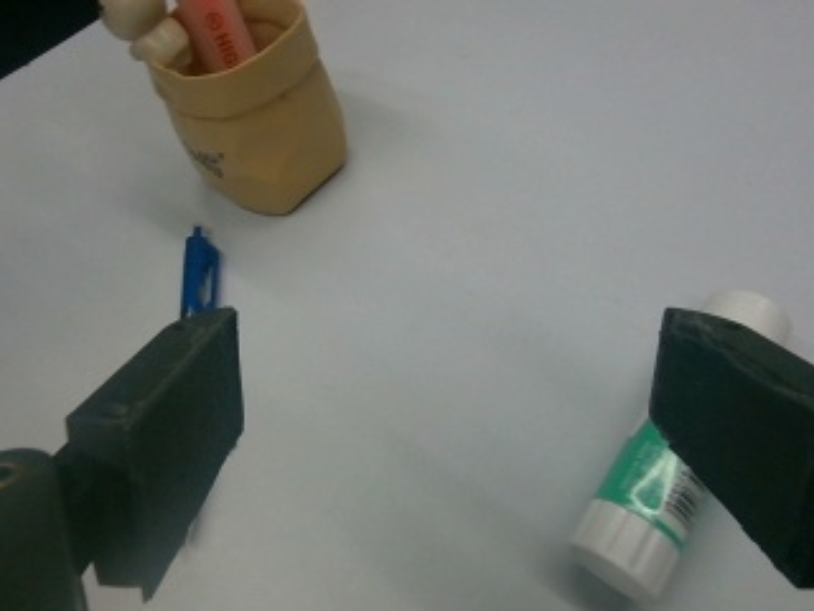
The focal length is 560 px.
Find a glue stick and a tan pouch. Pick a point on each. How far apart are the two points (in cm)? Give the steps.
Glue stick: pixel (632, 535), depth ≈ 13.6 cm
Tan pouch: pixel (255, 113), depth ≈ 22.4 cm
Offset across the image ≈ 17.8 cm
Depth offset = 22.4 - 13.6 = 8.8 cm
Total distance = sqrt(offset across the image^2 + depth offset^2) = sqrt(17.8^2 + 8.8^2) = 19.9 cm
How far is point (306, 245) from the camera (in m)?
0.253
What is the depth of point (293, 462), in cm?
19.4
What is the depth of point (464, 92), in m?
0.296
